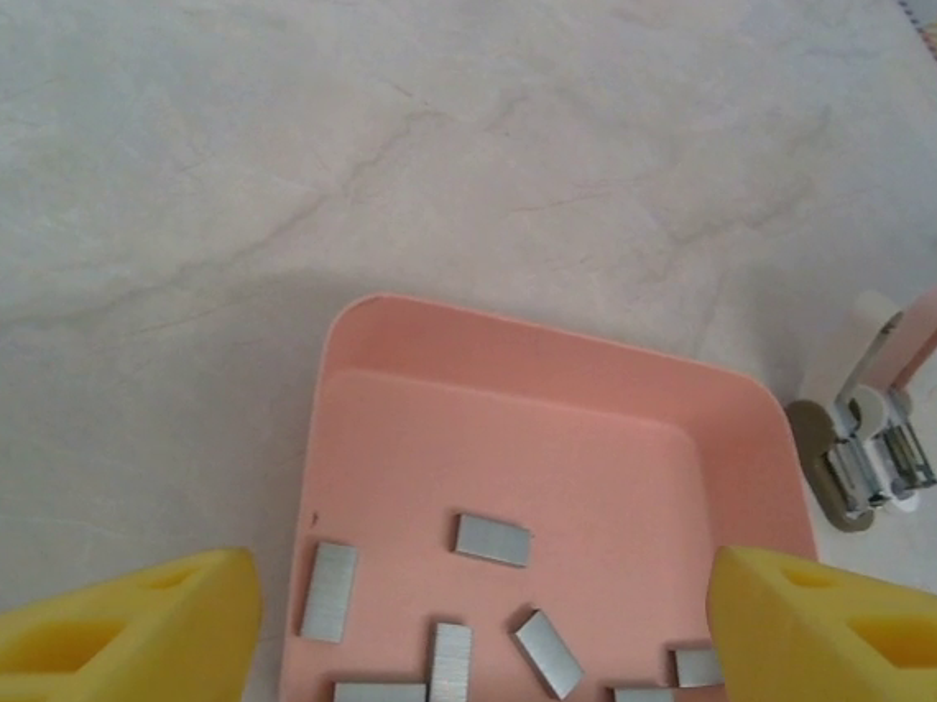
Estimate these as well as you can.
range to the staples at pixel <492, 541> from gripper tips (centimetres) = 12.8
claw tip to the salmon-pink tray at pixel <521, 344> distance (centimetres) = 13.3
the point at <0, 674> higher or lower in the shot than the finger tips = lower
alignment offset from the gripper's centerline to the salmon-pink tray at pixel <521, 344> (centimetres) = right: 1.4, down: 2.6
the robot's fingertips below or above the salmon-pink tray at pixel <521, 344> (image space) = below
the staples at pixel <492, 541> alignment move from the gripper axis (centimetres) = right: 0.4, down: 8.4
